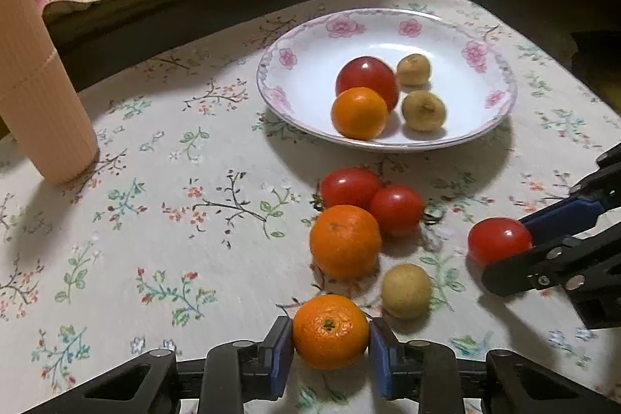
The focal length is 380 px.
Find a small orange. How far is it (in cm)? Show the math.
Position in the image: (330, 332)
Opposite edges: (328, 294), (333, 370)
Apparent size = sqrt((333 - 328)**2 + (370 - 294)**2) = 76 px
Actual size ~ 3.1 cm
Depth = focal length * actual size / apparent size = 380 * 3.1 / 76 = 15.5 cm
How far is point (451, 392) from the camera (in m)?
0.08
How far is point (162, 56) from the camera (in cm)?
31.7
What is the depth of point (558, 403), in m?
0.06
